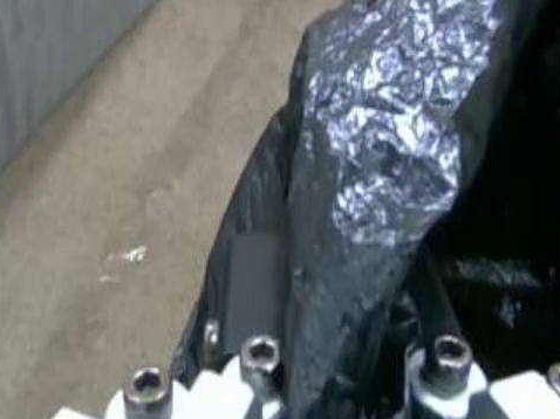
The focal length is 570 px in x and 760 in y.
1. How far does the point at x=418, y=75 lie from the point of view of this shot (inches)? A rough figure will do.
It's about 4 in away.
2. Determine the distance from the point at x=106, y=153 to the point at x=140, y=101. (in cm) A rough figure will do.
Roughly 9 cm in a straight line.
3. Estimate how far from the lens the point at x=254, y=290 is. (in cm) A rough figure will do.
That's 11 cm.
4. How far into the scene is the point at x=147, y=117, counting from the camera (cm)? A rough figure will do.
It's 78 cm away.
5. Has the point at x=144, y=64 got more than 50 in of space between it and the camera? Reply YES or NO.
NO
